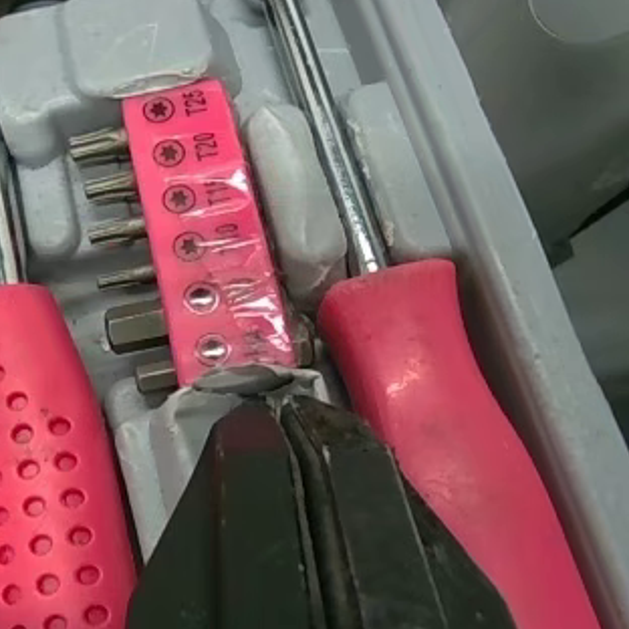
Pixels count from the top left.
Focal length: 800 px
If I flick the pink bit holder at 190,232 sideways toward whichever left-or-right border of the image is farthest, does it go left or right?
right

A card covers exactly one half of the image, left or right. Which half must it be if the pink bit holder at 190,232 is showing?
right

